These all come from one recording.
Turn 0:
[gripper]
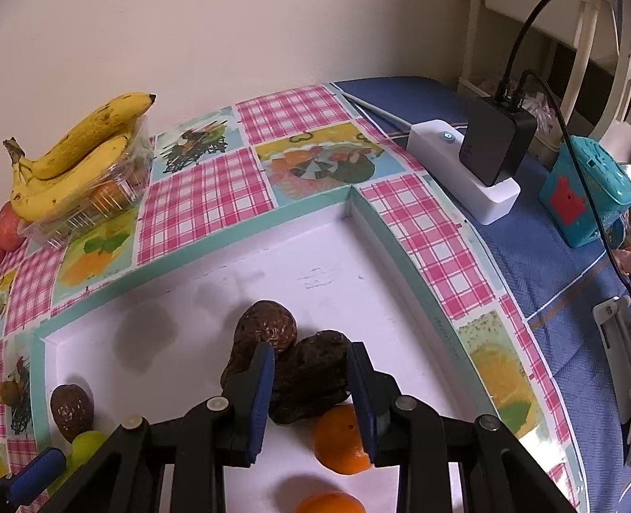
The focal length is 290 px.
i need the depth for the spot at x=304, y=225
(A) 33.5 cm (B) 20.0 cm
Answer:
(B) 20.0 cm
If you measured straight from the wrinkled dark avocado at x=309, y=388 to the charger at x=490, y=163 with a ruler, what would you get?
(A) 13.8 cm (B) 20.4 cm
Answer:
(B) 20.4 cm
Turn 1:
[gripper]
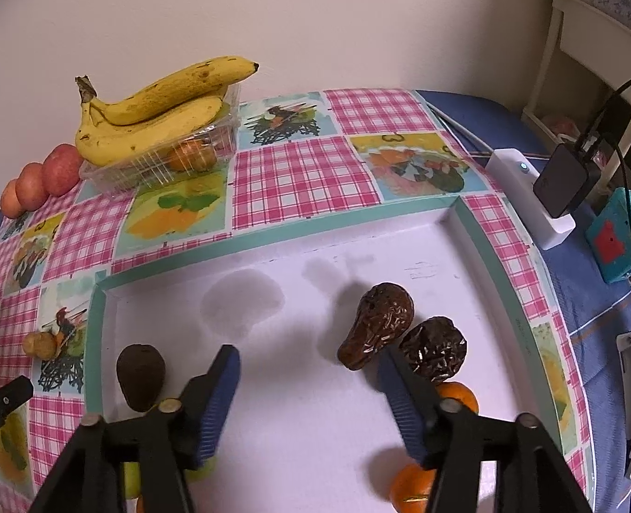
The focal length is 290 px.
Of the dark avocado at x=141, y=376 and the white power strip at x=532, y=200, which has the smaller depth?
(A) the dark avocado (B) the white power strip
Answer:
(A) the dark avocado
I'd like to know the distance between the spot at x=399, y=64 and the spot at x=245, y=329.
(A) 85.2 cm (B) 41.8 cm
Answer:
(B) 41.8 cm
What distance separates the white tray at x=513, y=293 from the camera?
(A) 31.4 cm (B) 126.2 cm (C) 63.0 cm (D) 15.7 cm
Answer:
(D) 15.7 cm
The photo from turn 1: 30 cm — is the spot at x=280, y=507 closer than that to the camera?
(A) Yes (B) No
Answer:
(A) Yes
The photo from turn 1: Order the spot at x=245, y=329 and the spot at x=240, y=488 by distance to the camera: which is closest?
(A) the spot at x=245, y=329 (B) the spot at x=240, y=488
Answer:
(B) the spot at x=240, y=488
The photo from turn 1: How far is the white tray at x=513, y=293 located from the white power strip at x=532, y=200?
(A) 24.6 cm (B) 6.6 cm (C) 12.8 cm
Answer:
(C) 12.8 cm
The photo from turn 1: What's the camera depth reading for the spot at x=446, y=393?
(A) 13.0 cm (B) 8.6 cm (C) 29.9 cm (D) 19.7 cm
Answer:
(A) 13.0 cm
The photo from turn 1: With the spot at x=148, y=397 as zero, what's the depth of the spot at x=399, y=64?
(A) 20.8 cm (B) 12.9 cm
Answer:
(A) 20.8 cm
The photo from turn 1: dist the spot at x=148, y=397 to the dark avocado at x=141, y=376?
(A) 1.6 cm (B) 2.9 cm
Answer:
(A) 1.6 cm
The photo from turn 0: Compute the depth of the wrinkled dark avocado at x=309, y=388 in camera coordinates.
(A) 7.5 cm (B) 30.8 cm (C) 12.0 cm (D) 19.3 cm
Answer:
(C) 12.0 cm
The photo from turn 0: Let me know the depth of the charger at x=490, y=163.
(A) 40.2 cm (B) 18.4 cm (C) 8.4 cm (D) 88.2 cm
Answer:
(B) 18.4 cm
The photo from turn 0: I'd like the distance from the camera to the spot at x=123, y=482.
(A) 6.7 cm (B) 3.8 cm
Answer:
(B) 3.8 cm
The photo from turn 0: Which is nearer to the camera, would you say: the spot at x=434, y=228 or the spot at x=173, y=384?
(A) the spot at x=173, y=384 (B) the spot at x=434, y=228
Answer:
(A) the spot at x=173, y=384
